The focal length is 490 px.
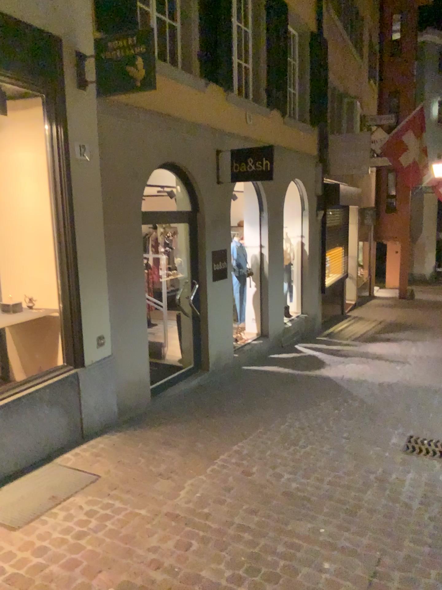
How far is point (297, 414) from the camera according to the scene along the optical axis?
194 inches

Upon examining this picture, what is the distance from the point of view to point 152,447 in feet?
13.4

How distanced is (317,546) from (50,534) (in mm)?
1531

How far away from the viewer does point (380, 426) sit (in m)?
4.68

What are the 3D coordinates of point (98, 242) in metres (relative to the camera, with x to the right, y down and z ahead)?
(-1.09, -0.42, 4.40)

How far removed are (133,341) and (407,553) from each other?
120 inches

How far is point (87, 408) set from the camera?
434 cm

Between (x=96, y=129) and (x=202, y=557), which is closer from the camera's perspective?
(x=202, y=557)

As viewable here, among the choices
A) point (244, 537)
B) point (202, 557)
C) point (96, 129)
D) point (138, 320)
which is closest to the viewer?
point (202, 557)

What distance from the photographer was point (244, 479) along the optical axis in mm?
3564

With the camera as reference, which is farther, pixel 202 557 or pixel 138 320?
pixel 138 320

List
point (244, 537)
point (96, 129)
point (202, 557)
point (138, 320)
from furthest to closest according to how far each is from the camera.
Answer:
point (138, 320)
point (96, 129)
point (244, 537)
point (202, 557)

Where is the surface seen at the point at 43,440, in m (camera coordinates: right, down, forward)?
(-1.40, 1.21, 3.89)

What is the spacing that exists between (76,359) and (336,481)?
2364 millimetres

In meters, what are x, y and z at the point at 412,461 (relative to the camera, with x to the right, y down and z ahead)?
(1.56, 1.40, 3.98)

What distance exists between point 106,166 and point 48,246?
3.09ft

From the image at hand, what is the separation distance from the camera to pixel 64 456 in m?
3.89

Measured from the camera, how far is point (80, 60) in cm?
406

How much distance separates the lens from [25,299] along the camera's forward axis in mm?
4289

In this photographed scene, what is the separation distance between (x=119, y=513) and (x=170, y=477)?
578mm

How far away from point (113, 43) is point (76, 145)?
87cm

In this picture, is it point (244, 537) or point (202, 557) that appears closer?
point (202, 557)

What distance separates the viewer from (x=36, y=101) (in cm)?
394
